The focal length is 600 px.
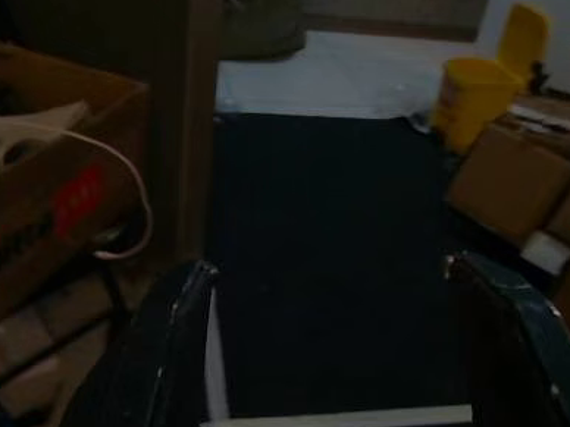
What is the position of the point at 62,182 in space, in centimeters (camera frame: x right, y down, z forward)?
(-25.5, -3.6, 69.1)

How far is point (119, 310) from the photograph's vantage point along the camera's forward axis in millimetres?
1058

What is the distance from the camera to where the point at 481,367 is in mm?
94

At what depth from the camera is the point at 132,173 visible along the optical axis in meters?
0.829

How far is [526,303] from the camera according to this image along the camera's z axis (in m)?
0.085

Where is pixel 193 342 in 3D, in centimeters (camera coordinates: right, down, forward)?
(-1.4, 1.9, 9.0)

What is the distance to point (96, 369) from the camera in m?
0.082

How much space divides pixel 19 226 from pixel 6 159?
3.11 inches

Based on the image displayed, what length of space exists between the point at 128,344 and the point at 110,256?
2.610 feet

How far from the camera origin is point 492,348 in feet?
0.293

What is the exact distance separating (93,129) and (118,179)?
0.104m

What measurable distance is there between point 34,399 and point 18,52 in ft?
1.932

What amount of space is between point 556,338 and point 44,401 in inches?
44.33

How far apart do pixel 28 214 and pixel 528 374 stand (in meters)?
0.652

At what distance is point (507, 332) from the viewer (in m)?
0.084

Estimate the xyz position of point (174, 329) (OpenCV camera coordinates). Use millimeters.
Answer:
(-15, 16, 83)

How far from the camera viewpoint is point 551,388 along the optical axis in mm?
73

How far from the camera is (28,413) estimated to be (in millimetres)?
1040
